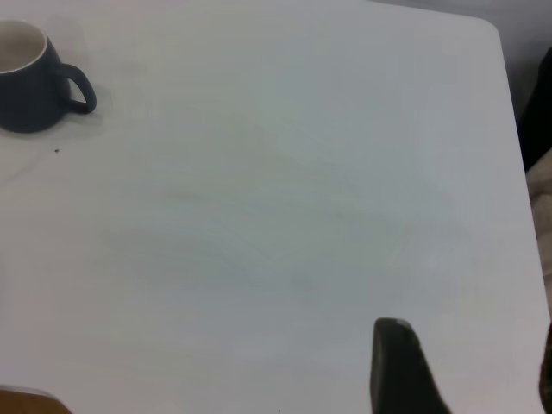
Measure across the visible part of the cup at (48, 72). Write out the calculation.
True span: about 9.7 cm
Edge pixels: (48, 37), (48, 127)
Span in the image = 127 - 37 = 90 px
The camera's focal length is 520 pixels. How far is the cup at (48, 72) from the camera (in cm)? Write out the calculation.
Depth = focal length * true span / span in the image = 520 * 9.7 / 90 = 56.0 cm
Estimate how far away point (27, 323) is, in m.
0.46
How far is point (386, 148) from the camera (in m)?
0.60
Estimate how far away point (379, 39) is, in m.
0.69
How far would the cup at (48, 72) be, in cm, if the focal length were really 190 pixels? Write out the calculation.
Depth = focal length * true span / span in the image = 190 * 9.7 / 90 = 20.5 cm
